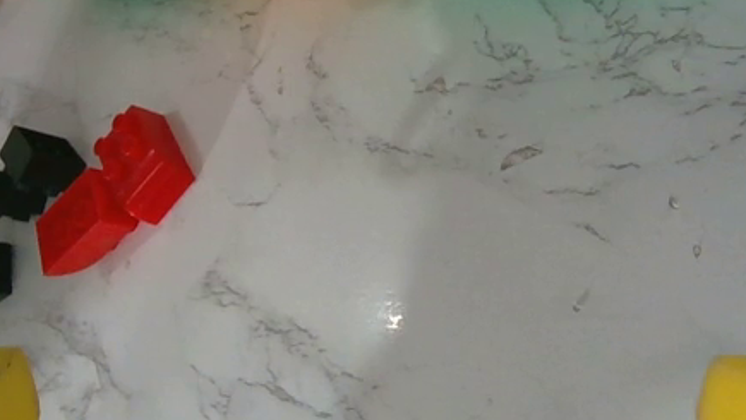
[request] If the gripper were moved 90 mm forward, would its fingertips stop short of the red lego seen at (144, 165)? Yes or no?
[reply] Yes.
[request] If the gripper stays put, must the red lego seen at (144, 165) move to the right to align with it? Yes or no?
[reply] Yes.
